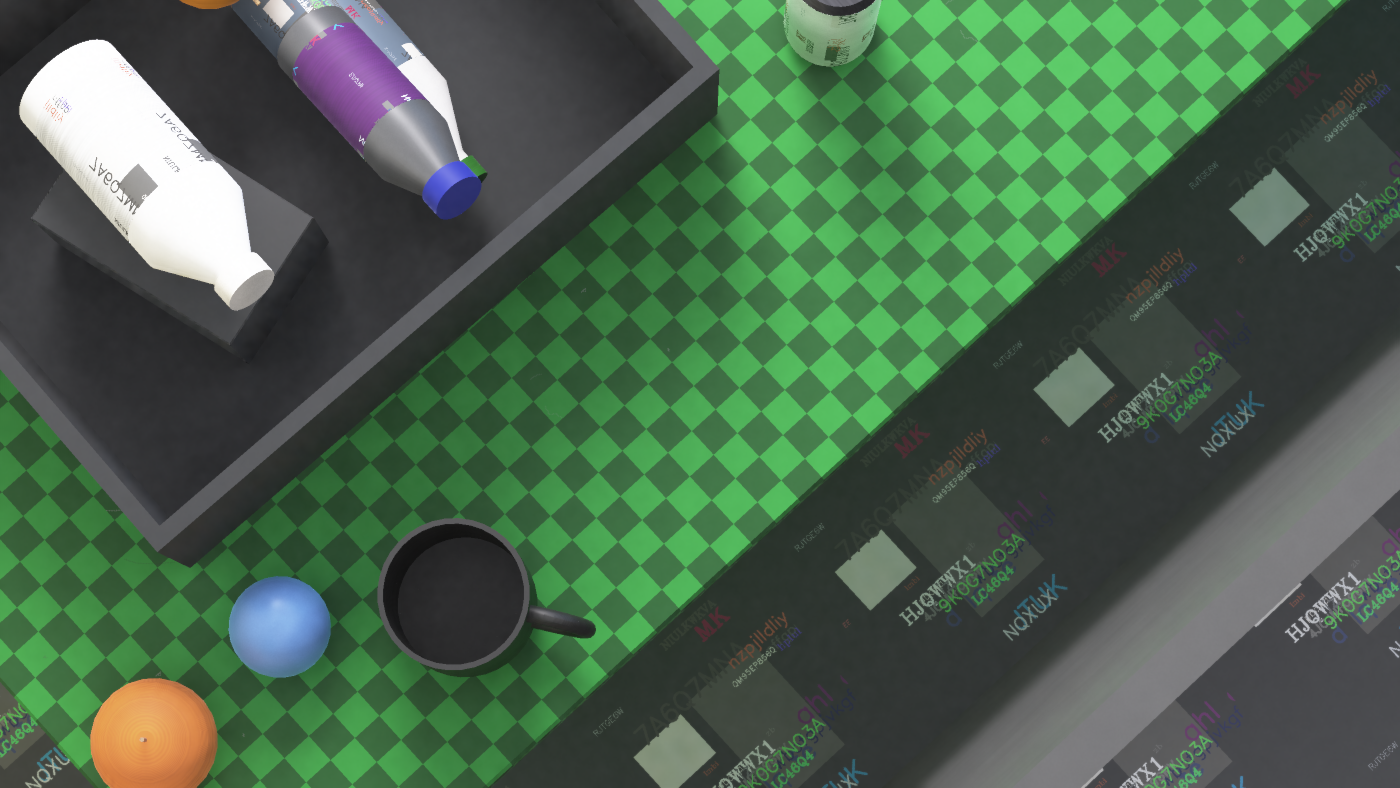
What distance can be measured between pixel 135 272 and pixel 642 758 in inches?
31.62

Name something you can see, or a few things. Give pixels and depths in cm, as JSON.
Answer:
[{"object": "bottle", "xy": [377, 109], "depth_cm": 180.7}]

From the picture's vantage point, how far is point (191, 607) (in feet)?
6.262

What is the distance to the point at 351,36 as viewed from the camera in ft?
6.016

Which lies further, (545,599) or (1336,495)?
(545,599)

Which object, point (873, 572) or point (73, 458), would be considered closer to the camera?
point (73, 458)

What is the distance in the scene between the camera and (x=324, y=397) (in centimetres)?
180.3

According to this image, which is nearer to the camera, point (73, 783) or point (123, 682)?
point (123, 682)

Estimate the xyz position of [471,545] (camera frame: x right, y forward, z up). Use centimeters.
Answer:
(-13.0, 191.0, -8.6)

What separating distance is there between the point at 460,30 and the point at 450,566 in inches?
12.27

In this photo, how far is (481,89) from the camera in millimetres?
1943

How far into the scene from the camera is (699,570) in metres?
1.913

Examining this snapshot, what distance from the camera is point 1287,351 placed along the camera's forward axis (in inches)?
100.91

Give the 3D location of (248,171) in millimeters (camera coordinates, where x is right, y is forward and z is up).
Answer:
(-261, 1937, 128)

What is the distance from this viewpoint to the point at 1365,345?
2453 mm

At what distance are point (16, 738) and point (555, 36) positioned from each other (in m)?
0.857

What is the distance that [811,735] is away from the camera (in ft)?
8.287

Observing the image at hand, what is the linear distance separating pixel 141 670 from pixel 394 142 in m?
0.346
